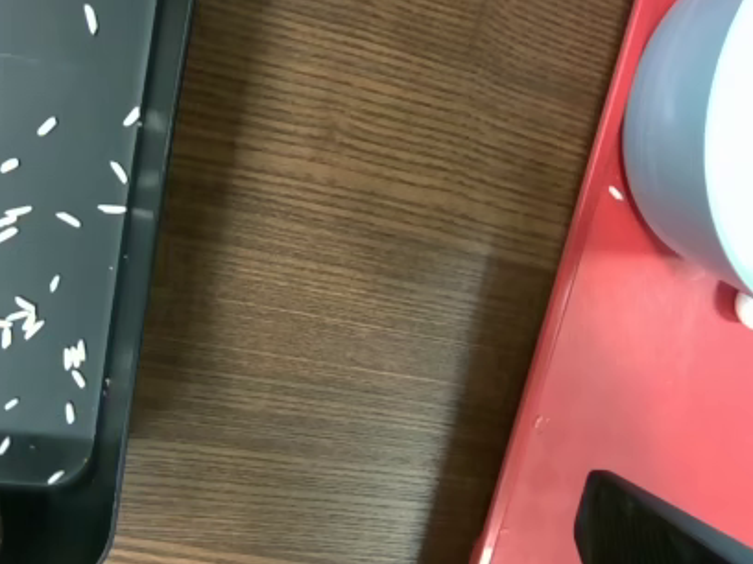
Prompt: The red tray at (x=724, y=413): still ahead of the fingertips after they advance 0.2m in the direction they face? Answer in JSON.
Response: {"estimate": false}

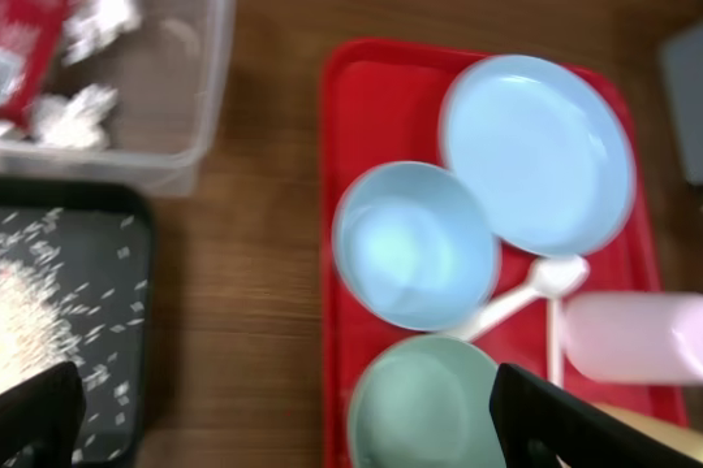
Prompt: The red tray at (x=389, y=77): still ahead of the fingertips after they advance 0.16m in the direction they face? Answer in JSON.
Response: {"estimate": true}

